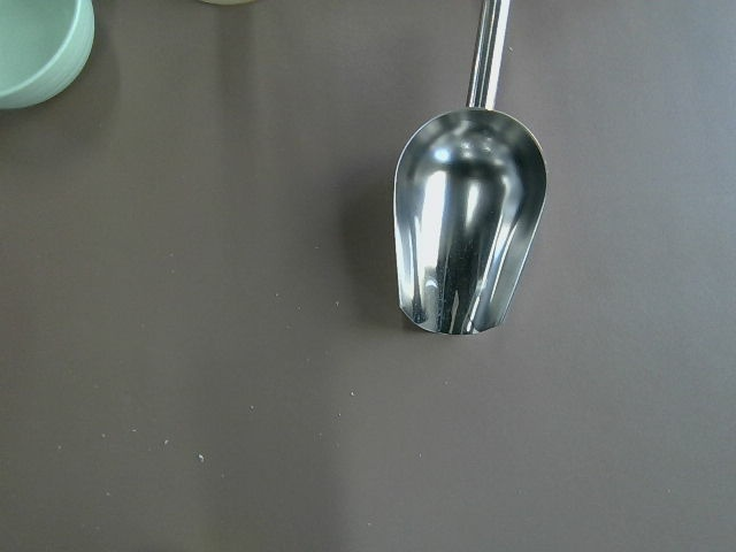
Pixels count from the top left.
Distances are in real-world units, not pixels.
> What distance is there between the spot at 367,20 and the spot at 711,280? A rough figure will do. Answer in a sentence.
Going straight from the spot at 367,20 to the spot at 711,280 covers 30 centimeters.
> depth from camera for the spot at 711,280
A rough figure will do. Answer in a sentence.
From the lens, the spot at 711,280 is about 36 centimeters away.
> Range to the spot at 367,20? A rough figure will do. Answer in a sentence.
Looking through the camera, the spot at 367,20 is about 39 centimeters away.
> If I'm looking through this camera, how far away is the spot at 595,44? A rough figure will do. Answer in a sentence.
The spot at 595,44 has a depth from the camera of 38 centimeters.
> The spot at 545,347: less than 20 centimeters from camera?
no
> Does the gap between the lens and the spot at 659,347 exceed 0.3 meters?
yes
